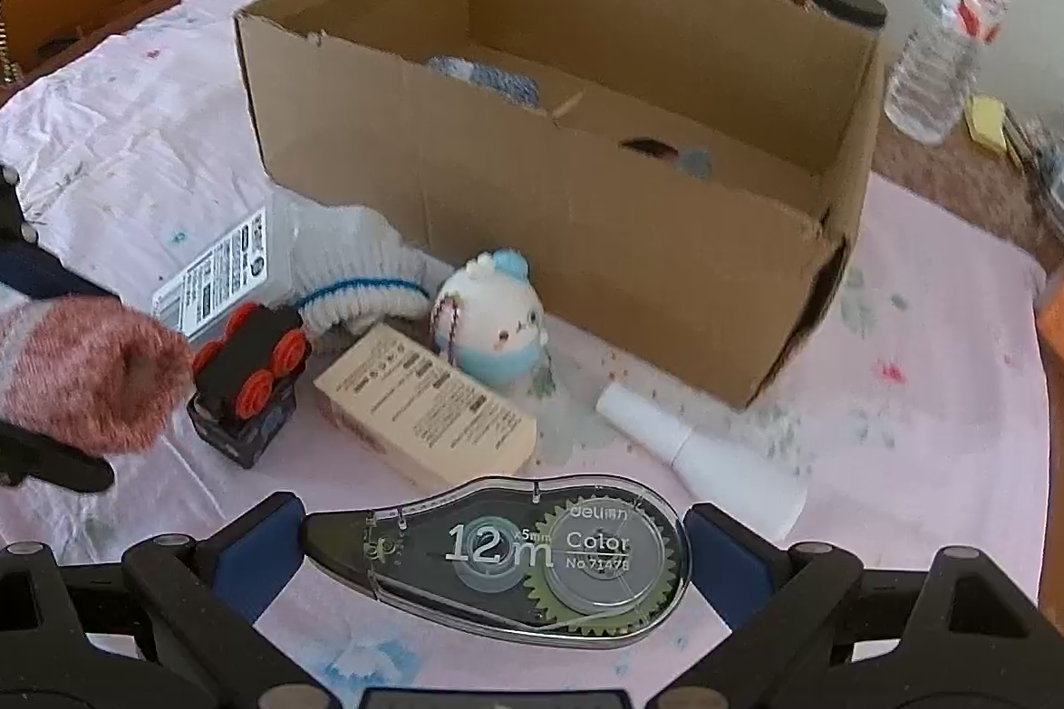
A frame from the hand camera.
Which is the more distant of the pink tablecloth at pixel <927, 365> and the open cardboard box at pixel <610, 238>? the pink tablecloth
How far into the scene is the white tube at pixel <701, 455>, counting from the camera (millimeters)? roughly 249 mm
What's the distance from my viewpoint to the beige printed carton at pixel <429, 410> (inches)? roughly 9.7 in
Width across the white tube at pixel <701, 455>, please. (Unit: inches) roughly 0.9 in
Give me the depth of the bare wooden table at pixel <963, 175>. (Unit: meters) roughly 0.433 m
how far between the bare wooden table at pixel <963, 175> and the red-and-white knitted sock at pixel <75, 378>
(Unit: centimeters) roughly 58.2 cm
